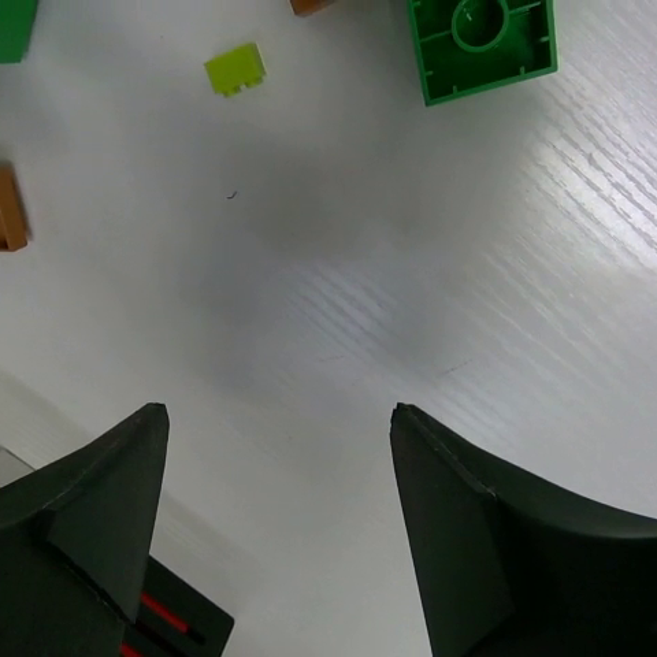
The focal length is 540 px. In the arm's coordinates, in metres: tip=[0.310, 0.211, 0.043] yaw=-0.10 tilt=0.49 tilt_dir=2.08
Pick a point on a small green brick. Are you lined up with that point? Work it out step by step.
Small green brick: at (237, 69)
Where the gripper would land: (326, 325)
Offset right in the image ≈ -0.029 m
Offset up in the image ≈ 0.087 m
Image right, in the arm's axes = (cos(yaw), sin(yaw)) = (cos(-0.10), sin(-0.10)) = (0.995, -0.100)
Image up, in the arm's axes = (-sin(yaw), cos(yaw)) = (0.100, 0.995)
Move = offset right × image right + offset up × image up = -0.029 × (0.995, -0.100) + 0.087 × (0.100, 0.995) = (-0.020, 0.089) m
Goal = tip + move = (0.310, 0.211) + (-0.020, 0.089) = (0.290, 0.300) m
Length of the move = √((-0.020)² + 0.089²) = 0.091 m
Lined up (within 0.02 m)? 0.091 ≥ 0.02, so no
